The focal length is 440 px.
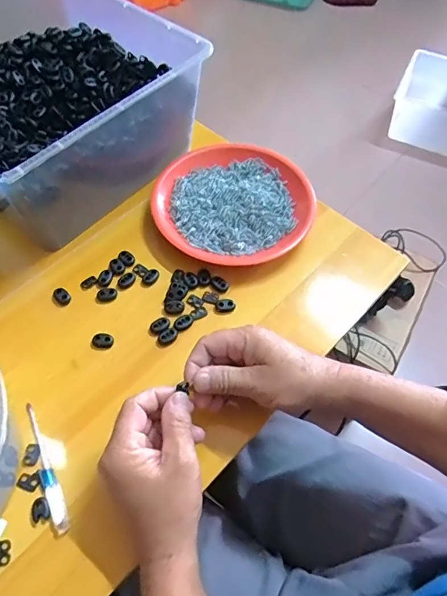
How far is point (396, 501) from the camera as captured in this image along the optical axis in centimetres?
44.8

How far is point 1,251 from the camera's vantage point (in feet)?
1.91

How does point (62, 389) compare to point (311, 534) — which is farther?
point (311, 534)

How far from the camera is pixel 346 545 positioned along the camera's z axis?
488 mm

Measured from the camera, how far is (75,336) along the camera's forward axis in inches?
18.37

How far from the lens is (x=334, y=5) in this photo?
6.026 ft

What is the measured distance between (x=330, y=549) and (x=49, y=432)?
33.3cm

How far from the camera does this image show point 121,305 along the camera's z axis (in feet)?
1.60

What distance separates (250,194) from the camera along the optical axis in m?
0.54

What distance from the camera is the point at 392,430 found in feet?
1.21

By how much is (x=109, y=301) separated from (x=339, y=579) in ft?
1.16

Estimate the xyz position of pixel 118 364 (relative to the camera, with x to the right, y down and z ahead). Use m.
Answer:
(-0.108, 0.068, 0.456)

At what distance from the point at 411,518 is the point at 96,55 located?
66.9 cm

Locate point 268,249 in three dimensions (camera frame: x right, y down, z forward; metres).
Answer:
(0.052, -0.057, 0.519)

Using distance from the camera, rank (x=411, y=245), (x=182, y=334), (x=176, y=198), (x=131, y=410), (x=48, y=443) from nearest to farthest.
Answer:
(x=131, y=410), (x=48, y=443), (x=182, y=334), (x=176, y=198), (x=411, y=245)

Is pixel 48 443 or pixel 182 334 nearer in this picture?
pixel 48 443

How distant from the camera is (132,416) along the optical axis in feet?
1.15

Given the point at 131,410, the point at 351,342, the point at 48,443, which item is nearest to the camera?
the point at 131,410

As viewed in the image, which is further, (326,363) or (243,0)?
(243,0)

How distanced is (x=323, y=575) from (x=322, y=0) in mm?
2095

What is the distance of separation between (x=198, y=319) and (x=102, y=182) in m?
0.22

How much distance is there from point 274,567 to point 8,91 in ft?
2.10

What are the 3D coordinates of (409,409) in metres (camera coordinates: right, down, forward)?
(0.151, 0.090, 0.360)
